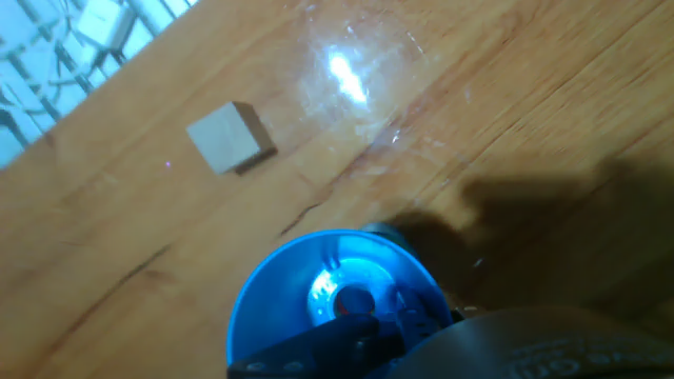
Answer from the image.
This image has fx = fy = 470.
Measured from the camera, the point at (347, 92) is 44 centimeters away.
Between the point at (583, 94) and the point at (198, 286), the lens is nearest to the point at (583, 94).
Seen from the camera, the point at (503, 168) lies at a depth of 44 centimeters.
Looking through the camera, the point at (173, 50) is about 45 centimeters away.
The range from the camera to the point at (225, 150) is 41 centimeters.
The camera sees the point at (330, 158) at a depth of 45 centimeters.
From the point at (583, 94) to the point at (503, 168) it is 9 centimeters.
